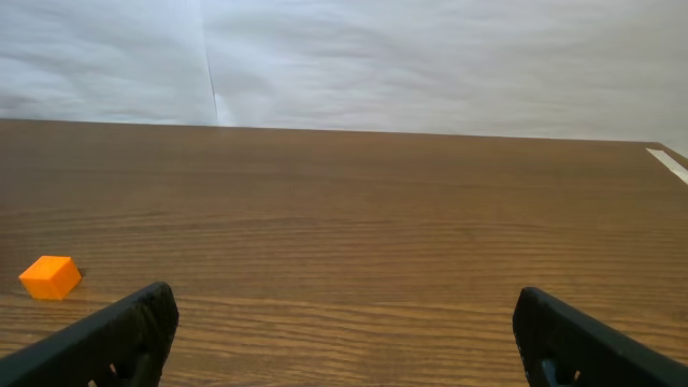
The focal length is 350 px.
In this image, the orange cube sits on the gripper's left.
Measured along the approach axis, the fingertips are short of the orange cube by 15 centimetres.
